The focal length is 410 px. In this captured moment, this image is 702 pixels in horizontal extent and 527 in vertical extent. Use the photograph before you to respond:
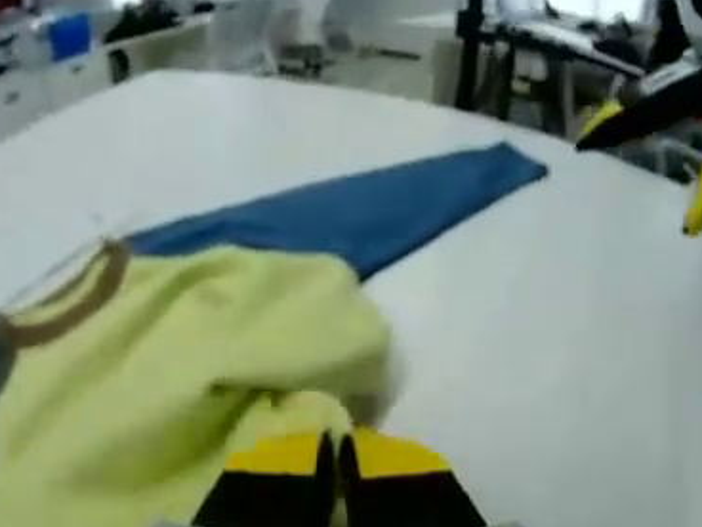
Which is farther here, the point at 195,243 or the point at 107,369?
the point at 195,243

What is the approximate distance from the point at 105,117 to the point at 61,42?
184.7 cm

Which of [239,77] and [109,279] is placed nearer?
[109,279]

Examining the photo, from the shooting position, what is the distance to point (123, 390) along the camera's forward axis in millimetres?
197

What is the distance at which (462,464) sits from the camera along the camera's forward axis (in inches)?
7.03

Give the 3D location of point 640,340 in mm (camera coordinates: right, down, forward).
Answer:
(210, 56, 236)

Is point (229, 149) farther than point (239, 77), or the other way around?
point (239, 77)

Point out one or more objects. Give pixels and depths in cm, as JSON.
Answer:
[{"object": "long blue sleeve", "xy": [336, 212], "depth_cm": 34.5}, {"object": "brown collar", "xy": [60, 308], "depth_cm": 24.1}, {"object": "white table", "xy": [565, 365], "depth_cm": 22.4}, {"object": "garment", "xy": [184, 375], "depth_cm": 20.8}]

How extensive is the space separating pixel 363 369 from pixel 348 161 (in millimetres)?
280

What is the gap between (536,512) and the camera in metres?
0.15

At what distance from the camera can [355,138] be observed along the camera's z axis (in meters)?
0.48

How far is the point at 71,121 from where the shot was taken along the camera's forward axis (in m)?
0.61

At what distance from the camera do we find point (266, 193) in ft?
1.23

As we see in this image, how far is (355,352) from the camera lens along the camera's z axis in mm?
200

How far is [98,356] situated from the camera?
0.697 ft

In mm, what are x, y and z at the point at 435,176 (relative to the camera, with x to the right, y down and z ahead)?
(87, -88, 403)

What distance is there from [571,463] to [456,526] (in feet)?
0.51

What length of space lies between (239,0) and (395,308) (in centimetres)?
235.1
